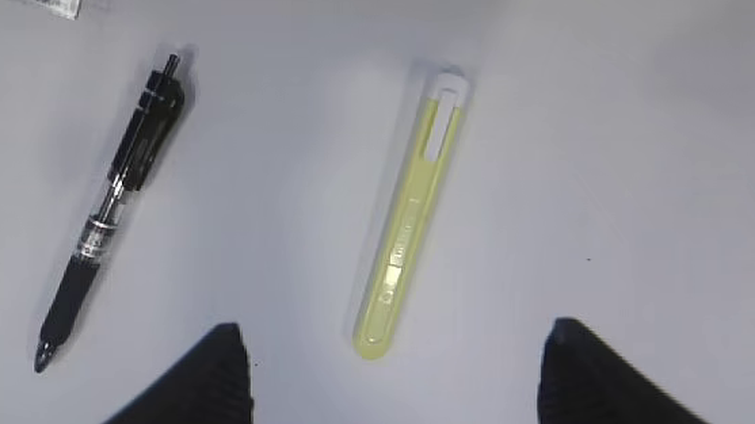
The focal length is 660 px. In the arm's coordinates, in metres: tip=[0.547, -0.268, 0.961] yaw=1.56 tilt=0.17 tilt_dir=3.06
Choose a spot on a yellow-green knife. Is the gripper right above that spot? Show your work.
Yellow-green knife: pixel (411, 213)
Where the gripper would land: (378, 161)
Error right in the image ≈ 0.014 m
Error up in the image ≈ -0.020 m
Image right, in the arm's axes = (cos(yaw), sin(yaw)) = (cos(1.56), sin(1.56)) = (0.011, 1.000)
Image up, in the arm's axes = (-sin(yaw), cos(yaw)) = (-1.000, 0.011)
Move = error right × image right + error up × image up = 0.014 × (0.011, 1.000) + (-0.020) × (-1.000, 0.011) = (0.020, 0.014) m
New position = tip + move = (0.547, -0.268) + (0.020, 0.014) = (0.567, -0.254) m
Distance to move = √(0.020² + 0.014²) = 0.024 m
Lined up (within 0.02 m)? 0.024 ≥ 0.02, so no
